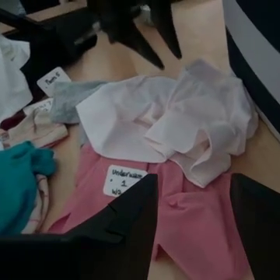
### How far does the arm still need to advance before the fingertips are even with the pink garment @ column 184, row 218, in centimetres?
10.3

